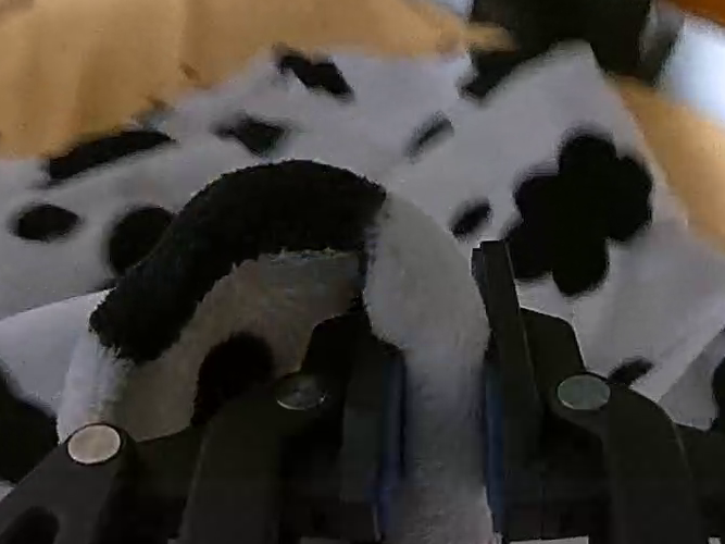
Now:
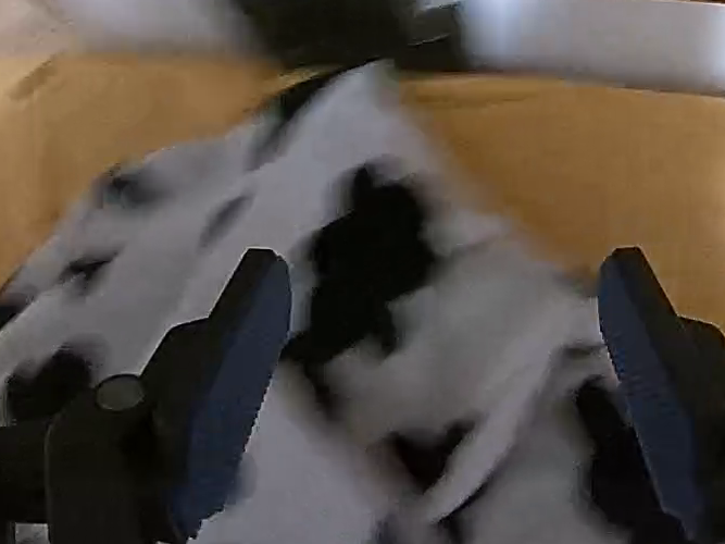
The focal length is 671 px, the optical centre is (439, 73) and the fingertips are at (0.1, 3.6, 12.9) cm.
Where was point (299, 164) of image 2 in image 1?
[525, 109]
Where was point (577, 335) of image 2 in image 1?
out of view
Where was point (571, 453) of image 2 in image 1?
[703, 411]
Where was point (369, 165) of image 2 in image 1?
[604, 132]
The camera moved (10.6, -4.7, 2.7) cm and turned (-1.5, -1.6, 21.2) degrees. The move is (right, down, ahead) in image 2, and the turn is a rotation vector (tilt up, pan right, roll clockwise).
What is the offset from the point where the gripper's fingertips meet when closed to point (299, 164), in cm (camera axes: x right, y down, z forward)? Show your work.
Same point in image 1: (525, 109)
Lens distortion: small
Corrected for the turn = (525, 109) rotated by (1.5, 1.6, -21.2) degrees = (548, 55)
Parallax in x = 548 - 299 = 249 px
Pixels from centre = 548 - 439 = 109 px
Depth = (focal length * move right - pixels from centre * move ahead) / parallax = (671 * 10.6 - 109 * 2.7) / 249 = (7112.6 - 294.3) / 249 = 6818.3 / 249 = 27.4 cm
Right of the camera = (x - centre x) * depth / focal length = (299 - 439) * 27.4 / 671 = -5.7 cm
Down from the camera = (y - centre y) * depth / focal length = (164 - 73) * 27.4 / 671 = 3.7 cm
Offset = (right, down, depth) - fingertips = (-5.7, 3.7, 27.4) - (0.1, 3.6, 12.9) = (-5.8, 0.1, 14.5) cm
Would the fingertips close on that exact spot? no
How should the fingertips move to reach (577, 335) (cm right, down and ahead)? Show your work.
Same point in image 1: out of view, so can't triangulate
Depth ~ 20.6 cm
Right of the camera ~ 4.6 cm
Down from the camera ~ 8.6 cm
Offset = (right, down, depth) - fingertips = (4.6, 8.6, 20.6) - (0.1, 3.6, 12.9) = (4.5, 5.0, 7.7) cm
Would the fingertips close on that exact spot? no
